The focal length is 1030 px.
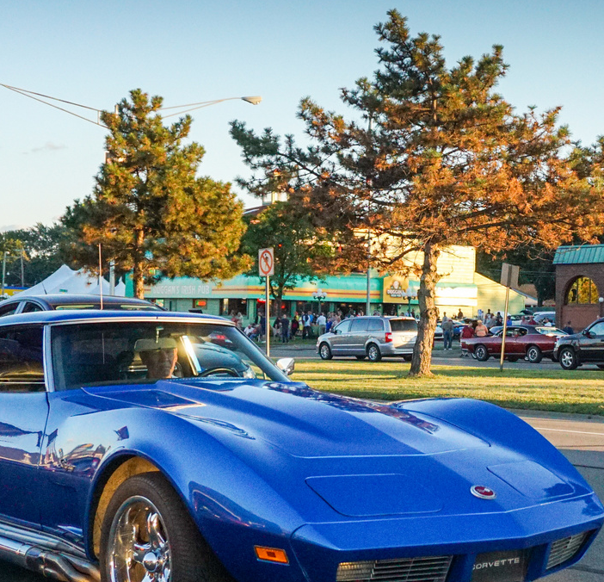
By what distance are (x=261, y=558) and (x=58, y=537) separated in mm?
1327

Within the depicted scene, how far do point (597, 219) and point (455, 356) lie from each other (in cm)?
1847

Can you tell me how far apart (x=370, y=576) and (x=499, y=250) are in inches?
942

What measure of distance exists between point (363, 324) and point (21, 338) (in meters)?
32.9

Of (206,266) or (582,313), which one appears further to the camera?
(582,313)

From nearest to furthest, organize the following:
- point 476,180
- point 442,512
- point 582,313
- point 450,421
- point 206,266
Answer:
1. point 442,512
2. point 450,421
3. point 476,180
4. point 206,266
5. point 582,313

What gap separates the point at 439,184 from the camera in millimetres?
24604

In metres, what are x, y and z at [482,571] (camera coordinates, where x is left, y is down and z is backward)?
(-0.68, 1.06, -3.94)

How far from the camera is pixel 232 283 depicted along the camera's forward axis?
64446 millimetres

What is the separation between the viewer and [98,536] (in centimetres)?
439

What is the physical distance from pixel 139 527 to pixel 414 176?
21641 millimetres

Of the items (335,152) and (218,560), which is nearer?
(218,560)

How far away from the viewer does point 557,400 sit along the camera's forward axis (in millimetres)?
18519

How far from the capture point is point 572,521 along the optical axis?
4.26 m

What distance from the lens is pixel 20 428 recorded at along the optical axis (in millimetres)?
4901

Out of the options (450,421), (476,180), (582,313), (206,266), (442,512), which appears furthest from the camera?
(582,313)

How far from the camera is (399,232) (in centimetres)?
2634

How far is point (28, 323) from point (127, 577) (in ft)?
5.81

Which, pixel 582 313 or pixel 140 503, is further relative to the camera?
pixel 582 313

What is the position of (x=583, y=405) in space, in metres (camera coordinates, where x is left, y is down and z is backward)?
(-4.71, 1.93, -17.56)

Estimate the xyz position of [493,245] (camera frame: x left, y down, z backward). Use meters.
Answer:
(-4.85, -1.14, -26.61)

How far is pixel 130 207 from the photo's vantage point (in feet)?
118

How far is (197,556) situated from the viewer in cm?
391
